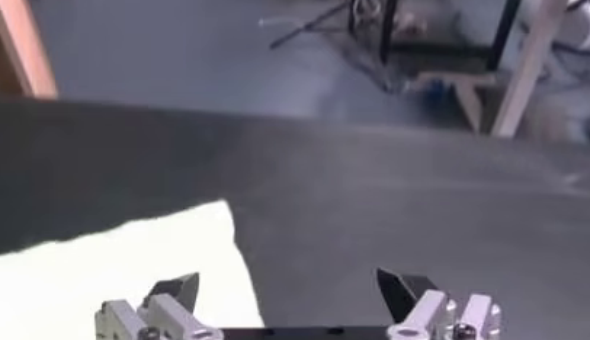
For this photo, is the surface at (255, 23) or the surface at (195, 61) closer to the camera? Answer in a sentence.
The surface at (195, 61) is closer to the camera.
From the camera's point of view, which is nearer: the surface at (259, 180) or the surface at (111, 89)? Answer in a sentence.
Pretty sure it's the surface at (259, 180).
Of the surface at (393, 257) and the surface at (320, 60), which has the smaller depth? Tell me briefly.
Should be the surface at (393, 257).
Tell me how far into the scene the surface at (180, 247) sits, measured from the camera. (in m) Answer in a sentence.
The camera is 0.29 m from the surface at (180, 247).
